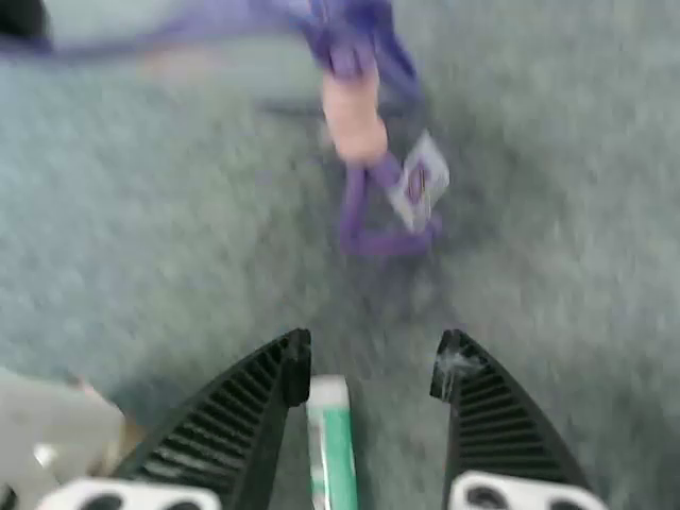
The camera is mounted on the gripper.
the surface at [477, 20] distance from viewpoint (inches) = 12.3
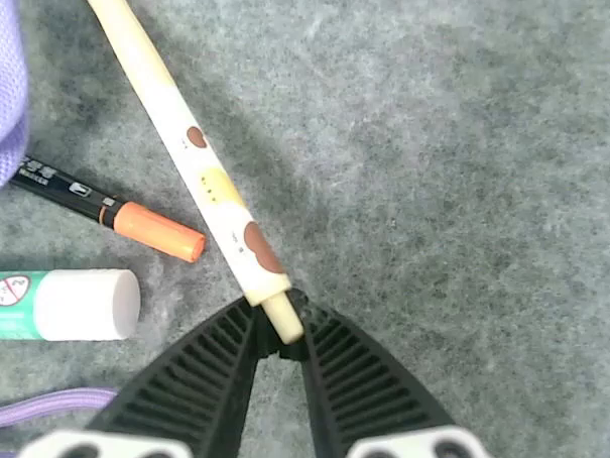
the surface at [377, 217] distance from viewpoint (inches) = 5.6
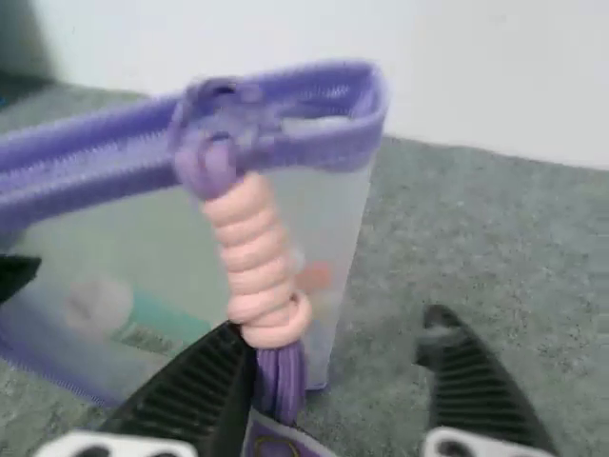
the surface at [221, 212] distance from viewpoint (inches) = 3.6
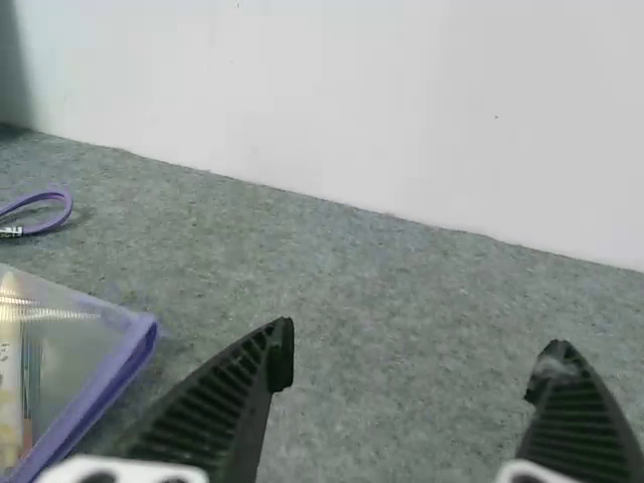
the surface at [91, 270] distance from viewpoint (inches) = 14.3
